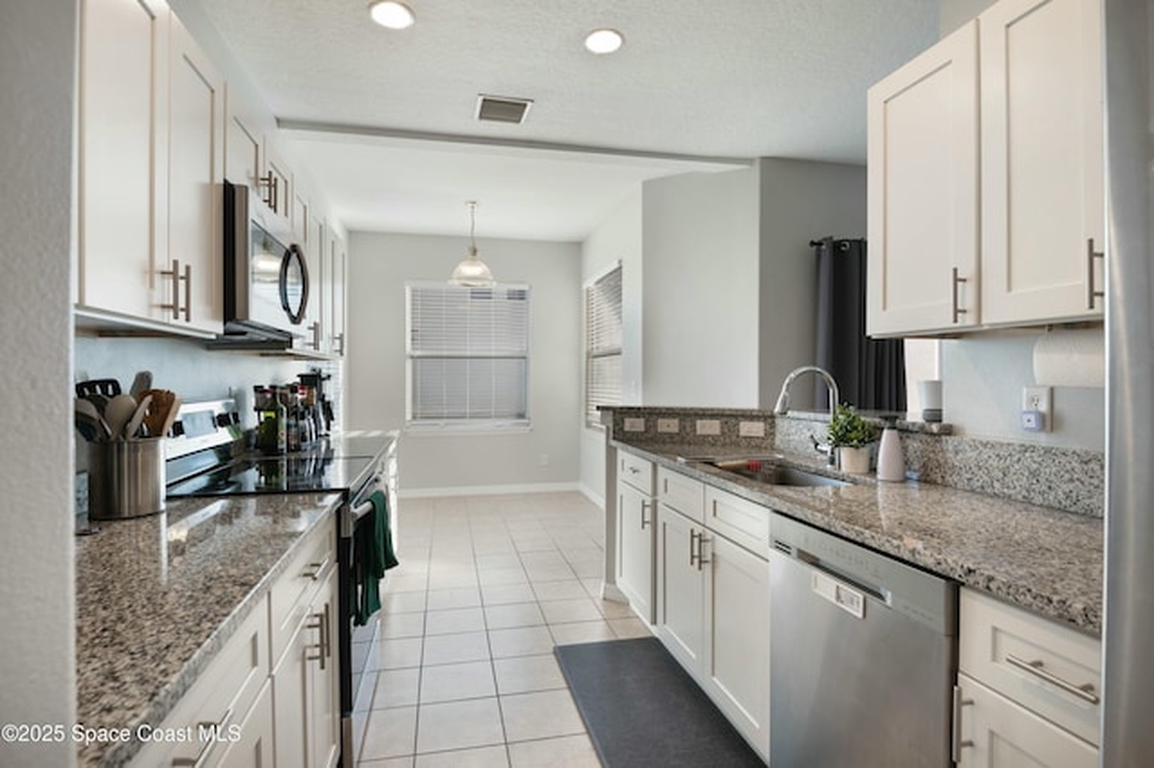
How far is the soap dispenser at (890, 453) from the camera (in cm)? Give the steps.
Edges: (890, 416), (890, 482)
True size ~ 22.1 cm
Apparent size = 482 - 416 = 66 px
Focal length ~ 600 px
Depth = focal length * true size / apparent size = 600 * 22.1 / 66 = 200.9 cm
